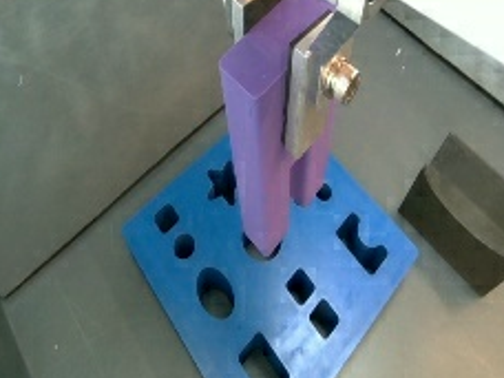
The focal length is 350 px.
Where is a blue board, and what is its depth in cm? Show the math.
Location: (268, 339)
Opposite edges: (190, 350), (368, 194)
Size in pixels = sqrt((368 - 190)**2 + (350 - 194)**2) = 237 px
Real size ~ 23.1 cm
Distance = focal length * real size / size in pixels = 350 * 23.1 / 237 = 34.1 cm
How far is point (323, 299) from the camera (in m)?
0.35
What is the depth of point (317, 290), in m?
0.35
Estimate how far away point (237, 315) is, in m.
0.34
